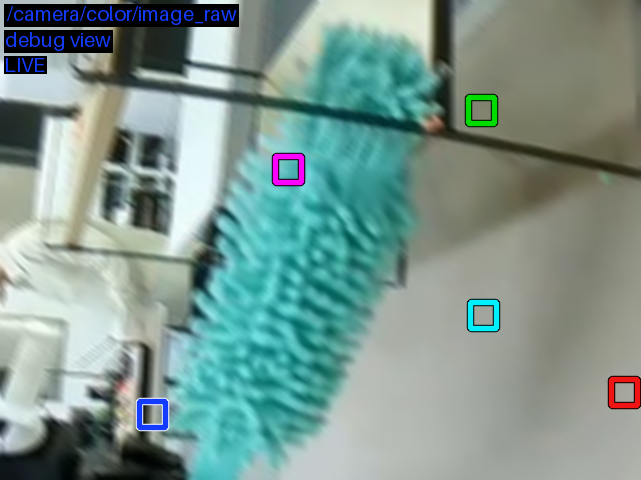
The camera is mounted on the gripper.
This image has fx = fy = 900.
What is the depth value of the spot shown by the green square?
about 784 millimeters
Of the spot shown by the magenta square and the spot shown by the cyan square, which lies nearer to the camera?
the spot shown by the magenta square
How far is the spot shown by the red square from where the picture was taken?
about 540 millimeters
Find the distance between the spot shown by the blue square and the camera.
about 2386 millimeters
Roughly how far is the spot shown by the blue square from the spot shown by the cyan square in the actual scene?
about 1805 millimeters
